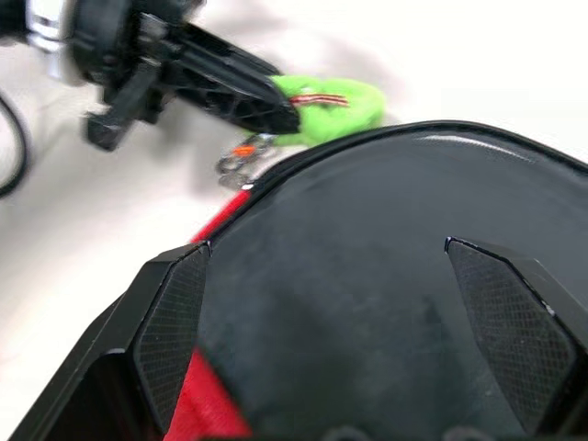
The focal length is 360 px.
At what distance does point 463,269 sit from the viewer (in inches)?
3.84

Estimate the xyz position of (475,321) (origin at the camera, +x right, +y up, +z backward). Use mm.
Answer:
(47, -25, -90)

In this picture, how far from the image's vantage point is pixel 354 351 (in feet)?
0.41

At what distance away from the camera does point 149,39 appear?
0.15 m

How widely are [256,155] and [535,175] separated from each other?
131mm

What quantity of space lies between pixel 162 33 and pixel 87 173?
8.9cm

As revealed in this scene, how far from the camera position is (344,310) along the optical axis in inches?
5.28

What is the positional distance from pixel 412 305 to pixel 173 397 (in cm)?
9.1

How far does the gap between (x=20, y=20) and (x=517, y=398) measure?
0.20m

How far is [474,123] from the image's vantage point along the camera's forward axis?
17.7 cm

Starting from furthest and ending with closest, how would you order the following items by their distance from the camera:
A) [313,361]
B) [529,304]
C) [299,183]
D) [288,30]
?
[288,30] → [299,183] → [313,361] → [529,304]

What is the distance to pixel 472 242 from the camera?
0.310ft

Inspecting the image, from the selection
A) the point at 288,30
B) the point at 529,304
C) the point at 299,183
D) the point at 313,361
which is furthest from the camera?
the point at 288,30

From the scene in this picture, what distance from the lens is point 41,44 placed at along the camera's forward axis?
0.15 meters

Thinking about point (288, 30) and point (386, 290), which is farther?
point (288, 30)

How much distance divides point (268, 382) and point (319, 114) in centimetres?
12.6

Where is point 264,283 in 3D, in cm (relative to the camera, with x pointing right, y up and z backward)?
(-1.0, -2.5, -14.2)

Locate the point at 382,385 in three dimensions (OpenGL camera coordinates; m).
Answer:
(0.031, -0.054, -0.118)

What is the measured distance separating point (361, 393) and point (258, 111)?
5.13 inches

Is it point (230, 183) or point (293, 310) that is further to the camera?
point (230, 183)

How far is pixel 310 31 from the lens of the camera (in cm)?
24.6

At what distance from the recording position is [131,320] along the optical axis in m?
0.06
